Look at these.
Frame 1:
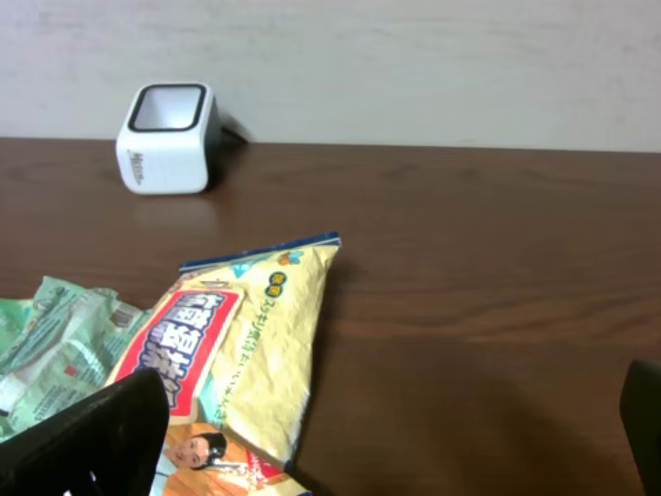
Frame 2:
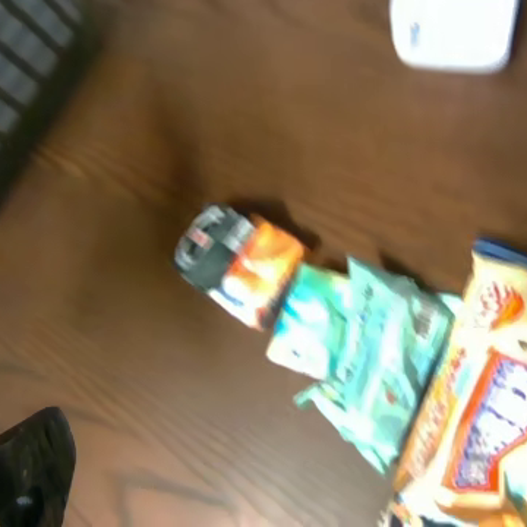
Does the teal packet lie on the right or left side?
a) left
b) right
b) right
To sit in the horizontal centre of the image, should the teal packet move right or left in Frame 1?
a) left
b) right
b) right
